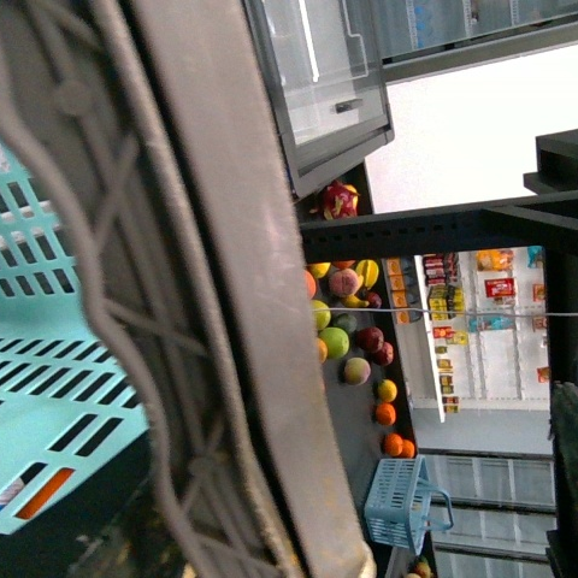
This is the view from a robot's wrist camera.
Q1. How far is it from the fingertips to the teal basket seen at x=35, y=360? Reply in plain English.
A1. Straight-line range from the fingertips to the teal basket seen at x=35, y=360: 25.6 cm.

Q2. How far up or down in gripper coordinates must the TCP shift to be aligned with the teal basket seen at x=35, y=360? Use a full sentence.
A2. The up/down offset of the teal basket seen at x=35, y=360 from the tool axis, in the gripper frame, is 10.1 cm down.

